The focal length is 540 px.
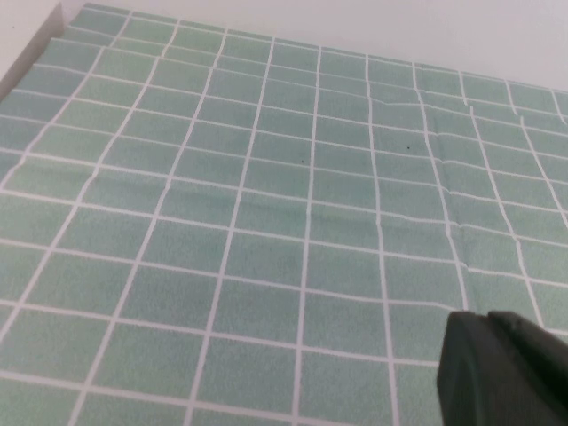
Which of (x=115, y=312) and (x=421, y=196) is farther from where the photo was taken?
(x=421, y=196)

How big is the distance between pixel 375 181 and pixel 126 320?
0.238 meters

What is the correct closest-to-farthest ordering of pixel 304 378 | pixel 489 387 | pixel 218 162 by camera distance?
pixel 489 387 < pixel 304 378 < pixel 218 162

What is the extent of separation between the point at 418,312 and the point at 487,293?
0.195 feet

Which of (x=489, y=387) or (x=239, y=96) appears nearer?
(x=489, y=387)

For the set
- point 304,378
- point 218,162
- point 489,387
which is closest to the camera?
point 489,387

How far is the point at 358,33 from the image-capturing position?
2.067ft

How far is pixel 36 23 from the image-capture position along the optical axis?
1.794 ft

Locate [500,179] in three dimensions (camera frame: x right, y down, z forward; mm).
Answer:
(199, -36, 483)

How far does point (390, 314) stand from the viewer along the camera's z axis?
13.64 inches

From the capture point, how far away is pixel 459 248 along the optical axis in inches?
16.08

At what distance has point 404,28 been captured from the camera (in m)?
0.620

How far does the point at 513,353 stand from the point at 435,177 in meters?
0.393

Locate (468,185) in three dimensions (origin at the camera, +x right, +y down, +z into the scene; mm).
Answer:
(165, -30, 470)

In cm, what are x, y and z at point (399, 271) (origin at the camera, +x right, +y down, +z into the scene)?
(8.5, 3.6, 37.8)

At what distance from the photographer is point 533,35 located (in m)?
0.606

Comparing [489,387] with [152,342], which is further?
[152,342]

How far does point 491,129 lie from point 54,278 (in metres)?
0.434

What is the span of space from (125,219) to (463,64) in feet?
1.490

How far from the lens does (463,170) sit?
0.486 m

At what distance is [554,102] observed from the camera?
1.997 feet

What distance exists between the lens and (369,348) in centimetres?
32.4

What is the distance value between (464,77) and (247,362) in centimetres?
47.4
